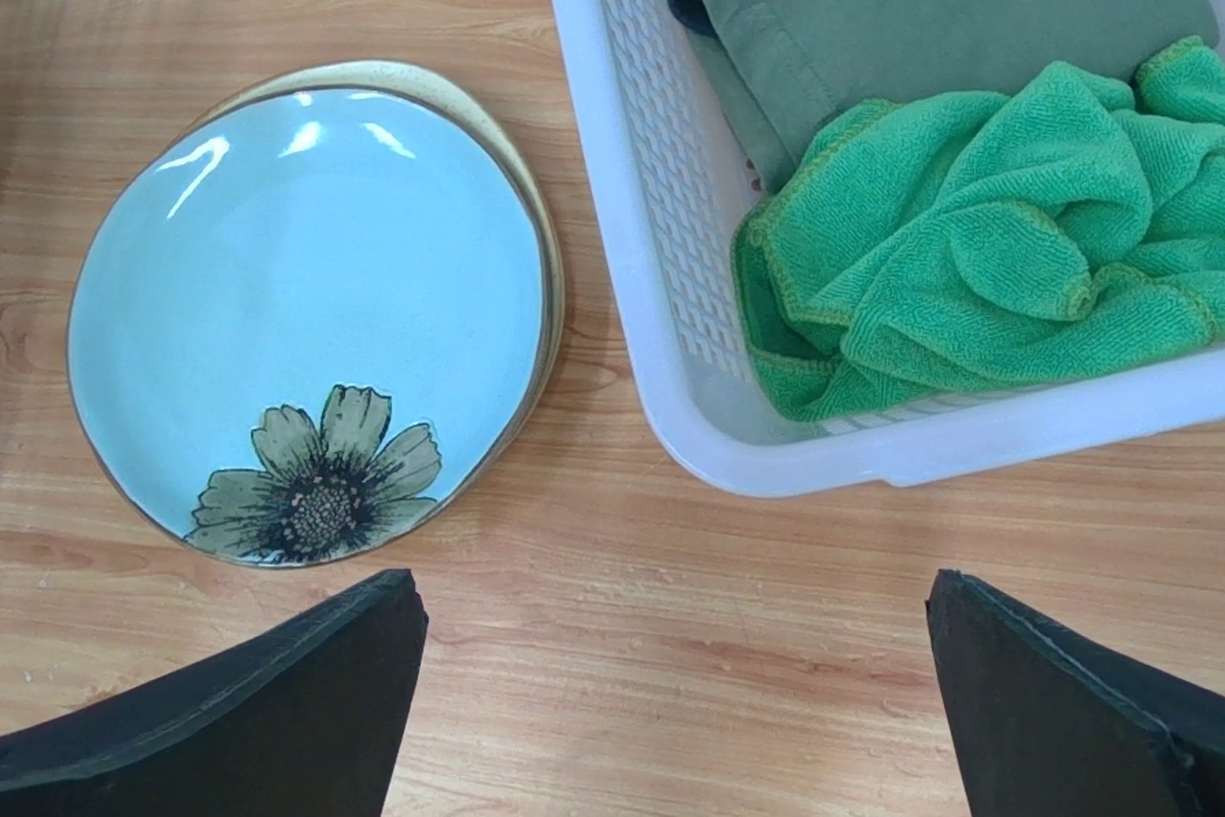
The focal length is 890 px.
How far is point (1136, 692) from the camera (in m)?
0.091
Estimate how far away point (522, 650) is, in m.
0.355
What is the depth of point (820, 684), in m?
0.336
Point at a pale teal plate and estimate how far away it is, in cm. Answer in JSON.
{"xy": [314, 320], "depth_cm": 36.8}
